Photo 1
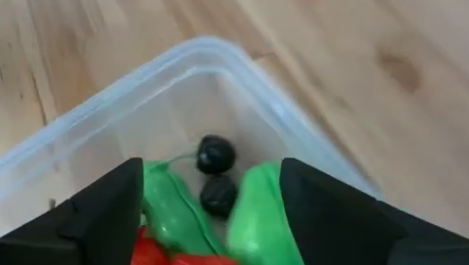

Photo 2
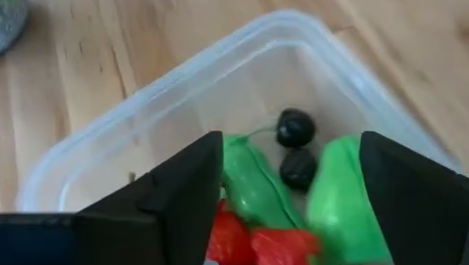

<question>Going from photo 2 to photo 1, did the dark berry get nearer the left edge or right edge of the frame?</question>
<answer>Left edge.</answer>
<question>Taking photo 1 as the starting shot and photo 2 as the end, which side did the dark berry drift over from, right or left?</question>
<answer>Left.</answer>
